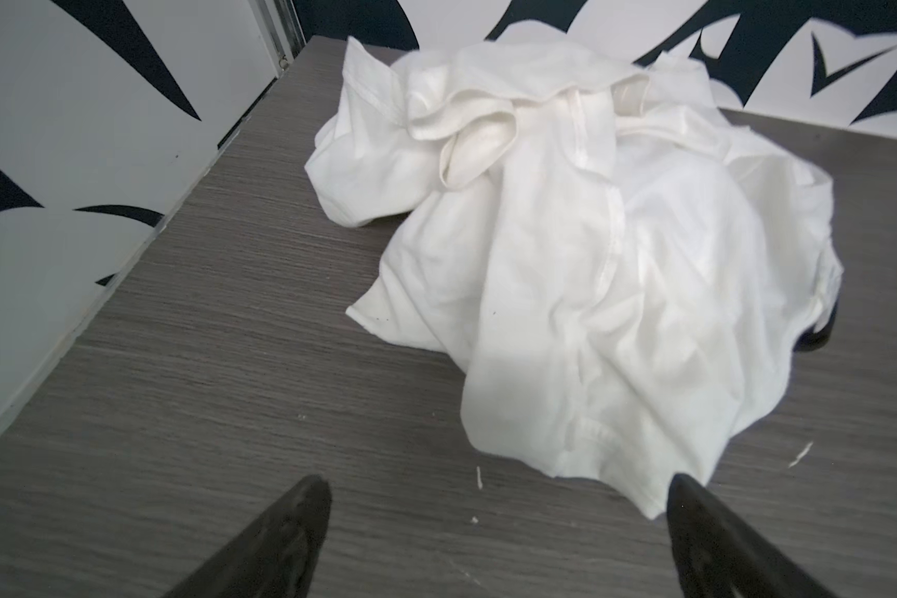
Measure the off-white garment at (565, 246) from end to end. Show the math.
Physical size ≈ 27.9 cm
Edge pixels: (316, 149), (797, 337)
Size in pixels = √((797 - 316)² + (337 - 149)²) = 516 px
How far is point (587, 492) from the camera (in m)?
0.184
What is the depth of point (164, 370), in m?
0.198
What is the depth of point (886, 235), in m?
0.299
